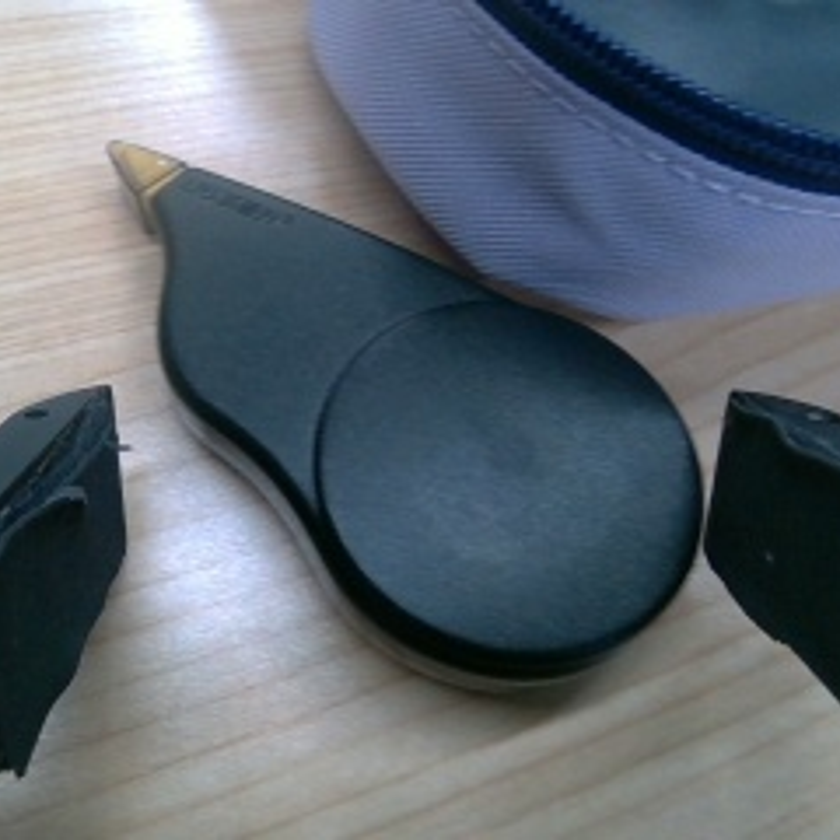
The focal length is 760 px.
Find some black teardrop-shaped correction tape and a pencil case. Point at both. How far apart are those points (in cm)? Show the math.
Black teardrop-shaped correction tape: at (460, 442), depth ≈ 9.3 cm
Pencil case: at (670, 159), depth ≈ 8.2 cm
Difference in the image plane ≈ 3.8 cm
Depth difference = 9.3 − 8.2 = 1.1 cm
Total distance = √(difference in the image plane² + depth difference²) = √(3.8² + 1.1²) = 4.0 cm
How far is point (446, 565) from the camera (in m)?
0.087
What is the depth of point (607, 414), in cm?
9.6
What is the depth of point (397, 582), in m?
0.086
